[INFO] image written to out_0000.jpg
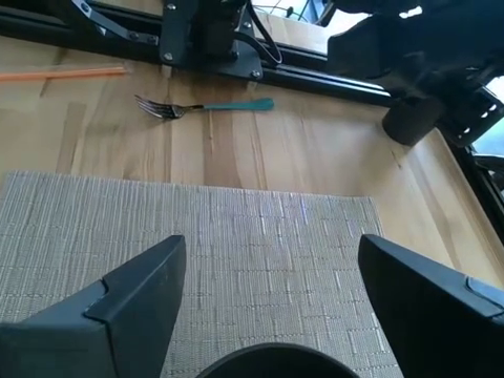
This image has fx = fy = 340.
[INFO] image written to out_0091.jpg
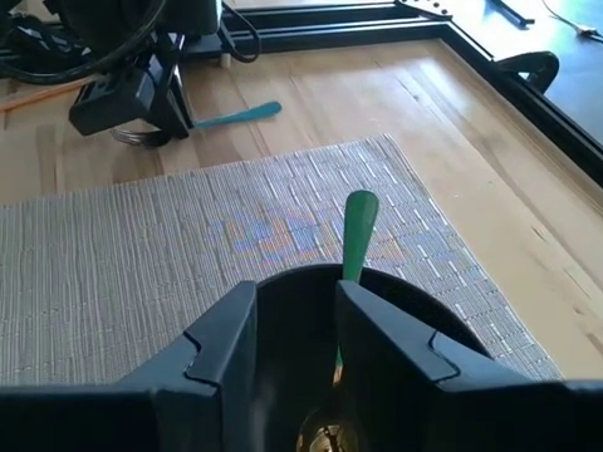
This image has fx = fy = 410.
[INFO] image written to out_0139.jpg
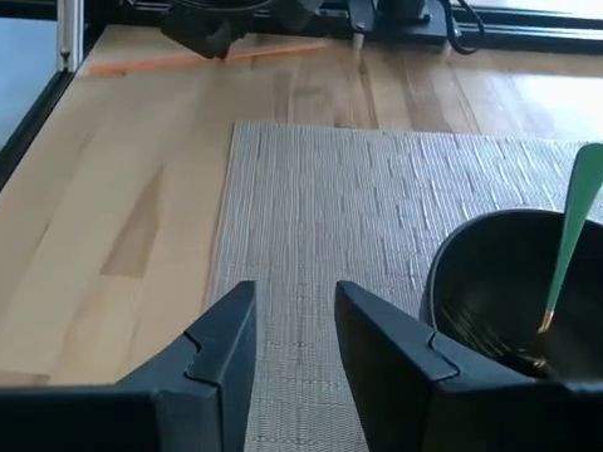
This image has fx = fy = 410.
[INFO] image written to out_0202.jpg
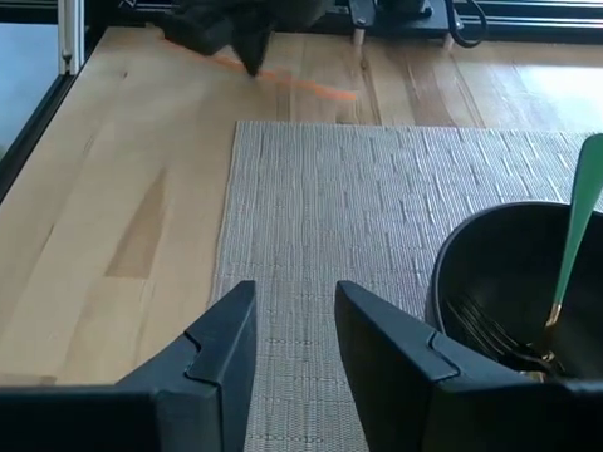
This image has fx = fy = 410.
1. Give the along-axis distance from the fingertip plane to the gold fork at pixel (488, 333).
101 mm
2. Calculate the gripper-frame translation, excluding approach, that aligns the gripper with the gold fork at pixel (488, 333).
right: 119 mm and down: 83 mm
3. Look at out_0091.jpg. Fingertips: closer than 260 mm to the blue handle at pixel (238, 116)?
no
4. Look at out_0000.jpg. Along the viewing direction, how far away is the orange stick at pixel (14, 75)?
343 mm
